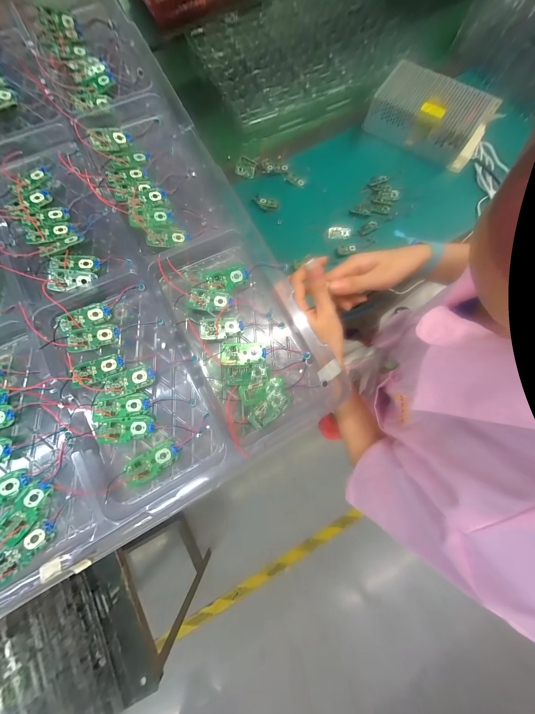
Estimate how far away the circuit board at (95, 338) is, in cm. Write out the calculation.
Edge pixels: (65, 344), (120, 332)
Actual span ≈ 4.7 cm
Span in pixels = sqrt((120 - 65)^2 + (344 - 332)^2) = 56 px
Focal length ≈ 230 px
Distance from the camera = focal length * actual span / span in pixels = 230 * 4.7 / 56 = 19.3 cm
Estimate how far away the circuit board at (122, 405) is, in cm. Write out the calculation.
Edge pixels: (92, 412), (151, 402)
Actual span ≈ 4.7 cm
Span in pixels = sqrt((151 - 92)^2 + (412 - 402)^2) = 60 px
Distance from the camera = focal length * actual span / span in pixels = 230 * 4.7 / 60 = 18.0 cm
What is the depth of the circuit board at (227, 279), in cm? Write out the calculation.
Edge pixels: (207, 284), (248, 272)
Actual span ≈ 3.9 cm
Span in pixels = sqrt((248 - 207)^2 + (284 - 272)^2) = 43 px
Distance from the camera = focal length * actual span / span in pixels = 230 * 3.9 / 43 = 20.9 cm
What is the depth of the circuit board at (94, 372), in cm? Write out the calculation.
Edge pixels: (72, 380), (124, 362)
Actual span ≈ 4.4 cm
Span in pixels = sqrt((124 - 72)^2 + (380 - 362)^2) = 55 px
Distance from the camera = focal length * actual span / span in pixels = 230 * 4.4 / 55 = 18.4 cm
